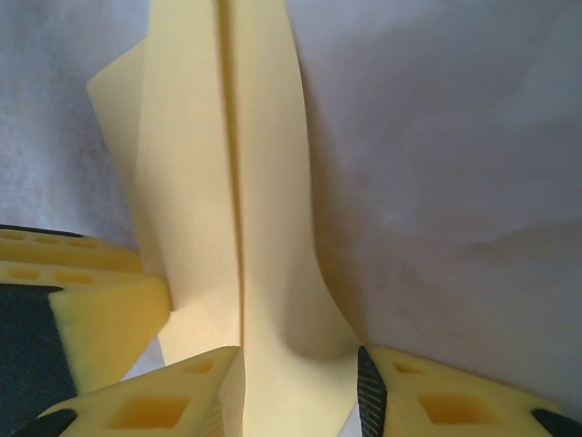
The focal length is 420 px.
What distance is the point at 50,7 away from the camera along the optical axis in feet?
0.529

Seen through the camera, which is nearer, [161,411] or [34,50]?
[161,411]

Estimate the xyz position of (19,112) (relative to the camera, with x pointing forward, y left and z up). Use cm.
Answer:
(22.5, 14.7, 5.8)

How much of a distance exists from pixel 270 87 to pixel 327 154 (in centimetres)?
2.0

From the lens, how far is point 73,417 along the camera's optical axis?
0.063m

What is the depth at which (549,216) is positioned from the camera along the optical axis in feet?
0.196

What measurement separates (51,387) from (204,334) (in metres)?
0.046

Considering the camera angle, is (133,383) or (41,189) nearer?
(133,383)

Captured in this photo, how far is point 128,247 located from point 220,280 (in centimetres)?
6.2

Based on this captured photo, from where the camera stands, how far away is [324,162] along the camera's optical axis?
8.7 cm

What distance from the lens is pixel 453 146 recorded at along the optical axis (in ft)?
0.219

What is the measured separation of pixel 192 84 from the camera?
106 millimetres

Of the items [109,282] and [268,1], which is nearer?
[268,1]

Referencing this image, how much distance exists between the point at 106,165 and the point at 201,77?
8.0cm

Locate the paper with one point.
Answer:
[202, 163]

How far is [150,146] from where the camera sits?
129 mm

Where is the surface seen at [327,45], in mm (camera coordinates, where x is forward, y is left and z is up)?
(78, -7, 33)

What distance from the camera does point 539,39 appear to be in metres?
0.054
